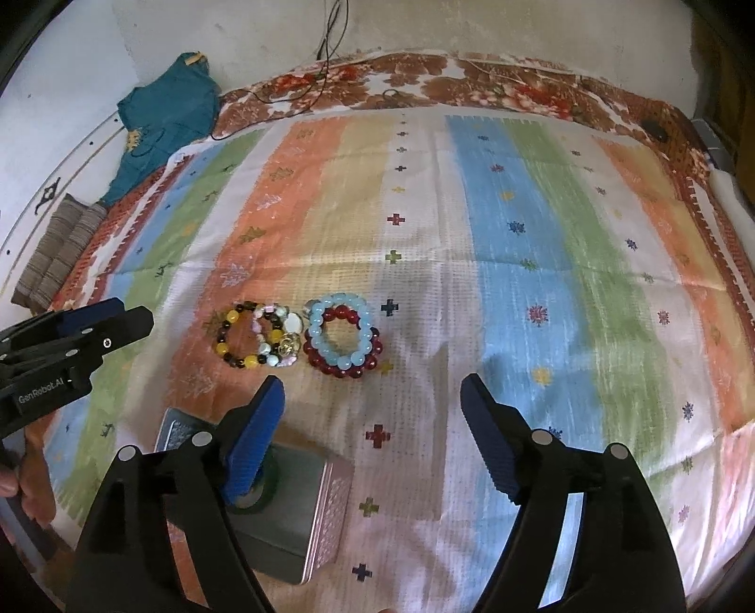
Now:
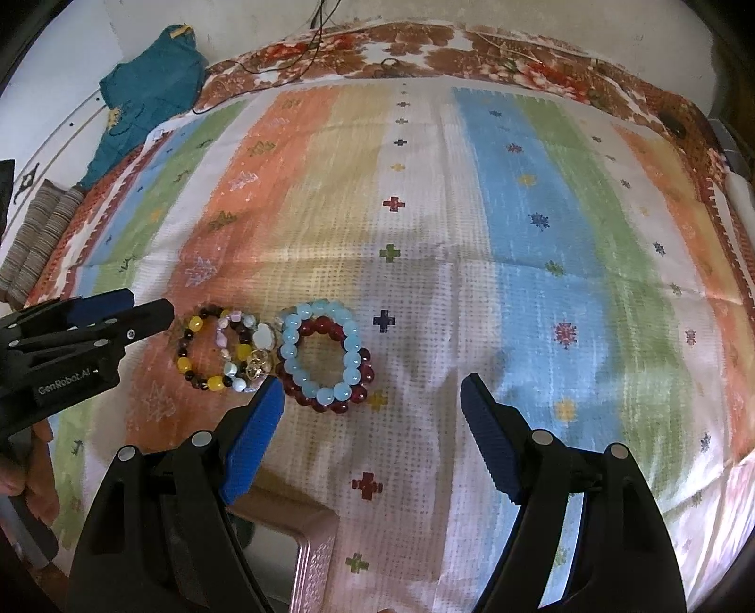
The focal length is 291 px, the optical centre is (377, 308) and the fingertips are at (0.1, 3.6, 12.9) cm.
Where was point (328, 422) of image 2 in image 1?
[346, 386]
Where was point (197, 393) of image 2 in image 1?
[233, 371]
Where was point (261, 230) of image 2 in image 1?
[287, 242]
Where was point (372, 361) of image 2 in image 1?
[380, 337]
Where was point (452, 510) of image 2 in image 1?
[448, 453]
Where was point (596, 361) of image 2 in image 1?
[567, 337]
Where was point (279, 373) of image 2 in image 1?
[305, 350]
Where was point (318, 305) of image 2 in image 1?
[337, 296]
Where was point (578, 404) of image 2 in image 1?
[553, 371]
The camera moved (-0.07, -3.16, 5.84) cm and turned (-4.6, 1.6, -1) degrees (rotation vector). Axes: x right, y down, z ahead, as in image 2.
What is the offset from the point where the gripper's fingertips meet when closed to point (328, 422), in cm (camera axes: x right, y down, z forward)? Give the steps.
Match in image 1: (346, 386)
Lens distortion: too large to triangulate
Depth by eye ≈ 18.5 cm
Right of the camera ≈ -3.3 cm
Down from the camera ≈ 7.7 cm
From the fingertips = (right, down, depth) - fingertips = (-3.3, 7.7, 18.5) - (0.1, 3.6, 12.9) = (-3.4, 4.1, 5.6) cm
Would closing now pinch that exact spot? no
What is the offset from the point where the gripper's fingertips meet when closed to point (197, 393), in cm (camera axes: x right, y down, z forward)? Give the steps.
Match in image 1: (233, 371)
Lens distortion: too large to triangulate
Depth by eye ≈ 20.0 cm
Right of the camera ≈ -15.0 cm
Down from the camera ≈ 7.1 cm
From the fingertips = (right, down, depth) - fingertips = (-15.0, 7.1, 20.0) - (0.1, 3.6, 12.9) = (-15.1, 3.5, 7.1) cm
Would closing now pinch that exact spot? no
